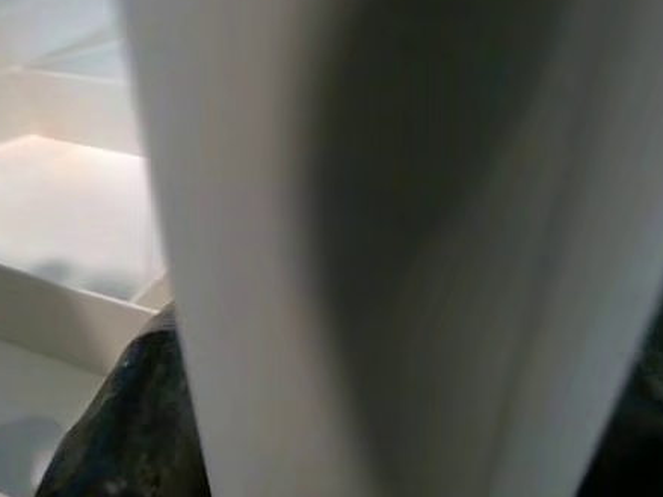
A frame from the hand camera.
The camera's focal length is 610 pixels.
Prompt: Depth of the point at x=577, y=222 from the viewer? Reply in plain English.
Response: Along the camera's viewing axis, the point at x=577, y=222 is 7.0 centimeters out.

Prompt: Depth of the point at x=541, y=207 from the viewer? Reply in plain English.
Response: Along the camera's viewing axis, the point at x=541, y=207 is 6.3 centimeters out.

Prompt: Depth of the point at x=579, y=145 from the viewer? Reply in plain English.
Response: Along the camera's viewing axis, the point at x=579, y=145 is 6.7 centimeters out.

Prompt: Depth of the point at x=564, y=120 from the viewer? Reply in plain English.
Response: Along the camera's viewing axis, the point at x=564, y=120 is 6.2 centimeters out.

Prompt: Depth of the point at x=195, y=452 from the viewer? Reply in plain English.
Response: Along the camera's viewing axis, the point at x=195, y=452 is 6.2 centimeters out.

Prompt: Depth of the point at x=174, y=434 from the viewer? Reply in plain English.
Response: Along the camera's viewing axis, the point at x=174, y=434 is 6.1 centimeters out.

